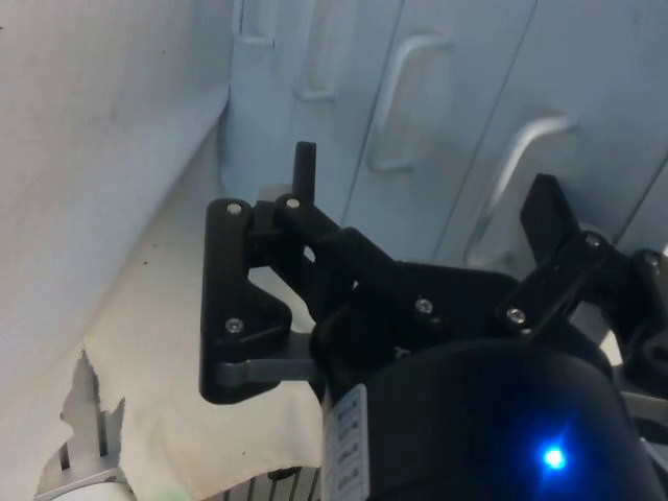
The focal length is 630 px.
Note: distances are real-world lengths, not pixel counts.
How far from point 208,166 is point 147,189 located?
0.057m

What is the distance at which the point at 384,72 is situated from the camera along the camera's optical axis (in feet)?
1.057

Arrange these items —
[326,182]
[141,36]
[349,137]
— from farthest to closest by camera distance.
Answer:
1. [141,36]
2. [326,182]
3. [349,137]

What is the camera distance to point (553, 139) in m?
0.238

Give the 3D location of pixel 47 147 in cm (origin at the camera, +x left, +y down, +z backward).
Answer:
(20.0, -7.9, -44.3)

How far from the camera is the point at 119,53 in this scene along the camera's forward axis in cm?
42.9

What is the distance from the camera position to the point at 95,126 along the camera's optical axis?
1.476 ft

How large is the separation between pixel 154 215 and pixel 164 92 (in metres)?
0.095

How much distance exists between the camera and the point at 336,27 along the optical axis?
34.0 centimetres

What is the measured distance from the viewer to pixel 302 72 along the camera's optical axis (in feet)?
1.161

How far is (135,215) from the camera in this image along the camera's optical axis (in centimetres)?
49.2

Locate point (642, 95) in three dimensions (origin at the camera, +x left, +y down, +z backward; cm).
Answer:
(-9.9, -5.4, -20.7)

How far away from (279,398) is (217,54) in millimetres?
470

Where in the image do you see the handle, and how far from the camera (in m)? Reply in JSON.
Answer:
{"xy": [511, 172], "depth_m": 0.248}

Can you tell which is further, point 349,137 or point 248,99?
point 248,99

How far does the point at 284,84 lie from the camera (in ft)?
1.347

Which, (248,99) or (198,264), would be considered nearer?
(248,99)

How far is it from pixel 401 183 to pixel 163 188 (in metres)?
0.230
